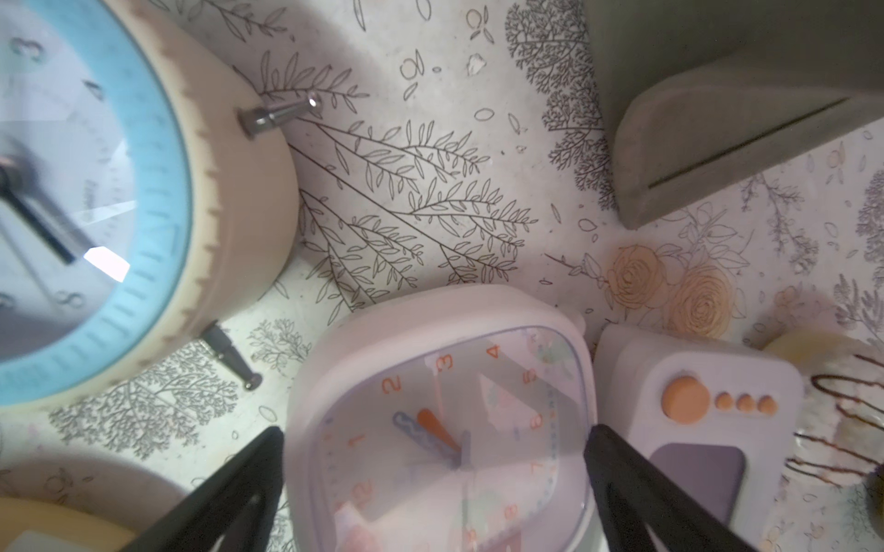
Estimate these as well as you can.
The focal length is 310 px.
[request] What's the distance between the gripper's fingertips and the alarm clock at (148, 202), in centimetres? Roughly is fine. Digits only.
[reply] 9
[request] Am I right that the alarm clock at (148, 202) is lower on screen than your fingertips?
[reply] no
